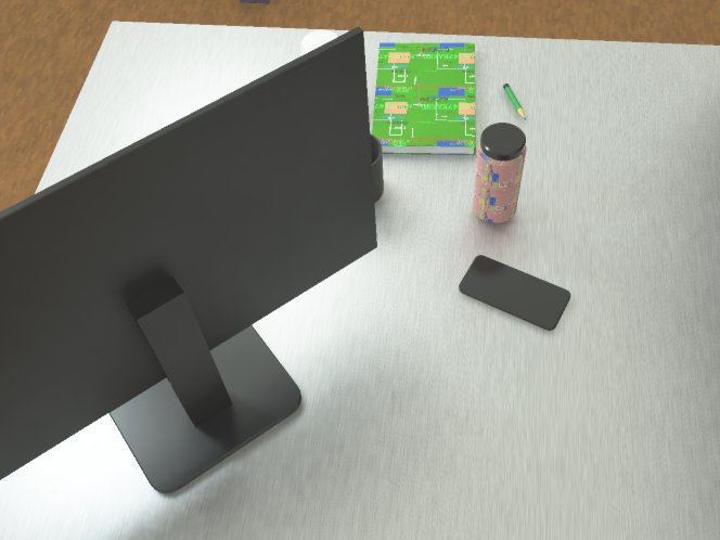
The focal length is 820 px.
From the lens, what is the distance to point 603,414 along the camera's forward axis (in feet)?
3.386

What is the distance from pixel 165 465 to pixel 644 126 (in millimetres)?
889

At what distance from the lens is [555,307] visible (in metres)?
1.115

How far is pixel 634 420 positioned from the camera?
1026mm

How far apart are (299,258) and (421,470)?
30.1cm

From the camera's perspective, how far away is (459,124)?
130.1cm

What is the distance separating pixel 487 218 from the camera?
1.199 metres

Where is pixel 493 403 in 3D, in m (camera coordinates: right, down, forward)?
(0.172, 0.172, 1.048)

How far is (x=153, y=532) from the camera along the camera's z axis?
0.978 m

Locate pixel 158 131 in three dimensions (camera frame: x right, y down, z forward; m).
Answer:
(-0.175, -0.120, 0.711)

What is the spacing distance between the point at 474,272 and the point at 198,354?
422 millimetres

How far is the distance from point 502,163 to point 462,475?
413mm

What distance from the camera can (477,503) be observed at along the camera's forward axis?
3.206ft

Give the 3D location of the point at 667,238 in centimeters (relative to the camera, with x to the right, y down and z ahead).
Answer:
(44.3, -4.6, 117.9)

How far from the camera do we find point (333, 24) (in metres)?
2.663

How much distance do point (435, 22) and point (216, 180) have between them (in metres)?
2.021

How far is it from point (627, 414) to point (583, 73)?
2.039ft

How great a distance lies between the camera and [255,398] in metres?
1.060
